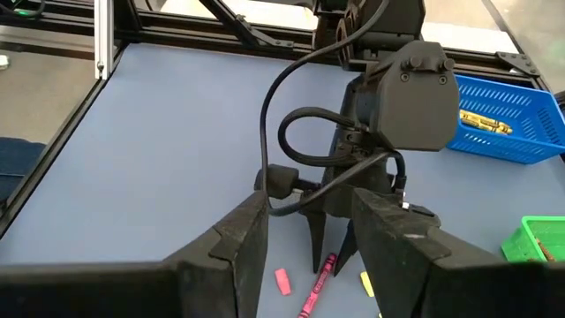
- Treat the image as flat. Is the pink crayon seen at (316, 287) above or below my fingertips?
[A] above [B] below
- B
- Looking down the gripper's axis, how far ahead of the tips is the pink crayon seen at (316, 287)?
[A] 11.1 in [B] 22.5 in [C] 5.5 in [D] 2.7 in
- C
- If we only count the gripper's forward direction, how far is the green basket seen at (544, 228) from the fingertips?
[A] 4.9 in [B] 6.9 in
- B
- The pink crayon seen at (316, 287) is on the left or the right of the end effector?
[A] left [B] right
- B
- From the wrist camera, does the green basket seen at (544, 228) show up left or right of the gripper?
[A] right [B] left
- A
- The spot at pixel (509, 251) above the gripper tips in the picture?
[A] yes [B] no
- B
